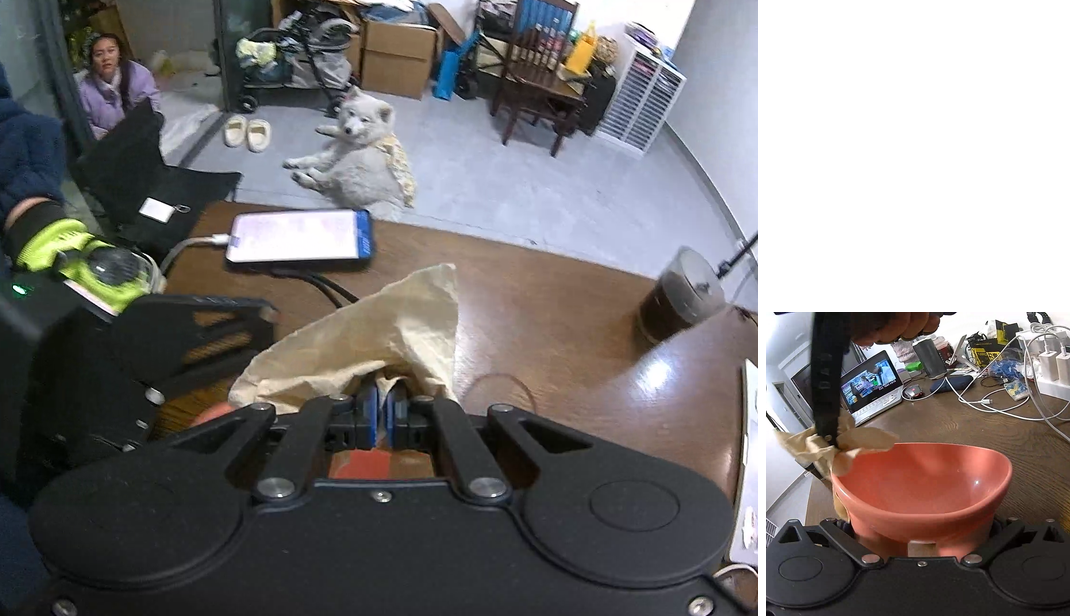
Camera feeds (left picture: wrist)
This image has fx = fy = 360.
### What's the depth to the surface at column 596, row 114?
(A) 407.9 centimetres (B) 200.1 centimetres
(B)

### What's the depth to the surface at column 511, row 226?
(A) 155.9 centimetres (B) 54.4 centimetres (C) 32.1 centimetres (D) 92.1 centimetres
(A)

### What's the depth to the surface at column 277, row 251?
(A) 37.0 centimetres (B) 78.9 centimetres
(A)

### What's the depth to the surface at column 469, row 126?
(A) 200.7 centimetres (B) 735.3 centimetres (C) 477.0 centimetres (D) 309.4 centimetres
(A)

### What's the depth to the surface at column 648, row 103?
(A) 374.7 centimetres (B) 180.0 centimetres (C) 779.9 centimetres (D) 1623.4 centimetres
(B)

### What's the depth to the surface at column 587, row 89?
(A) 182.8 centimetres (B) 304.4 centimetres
(A)

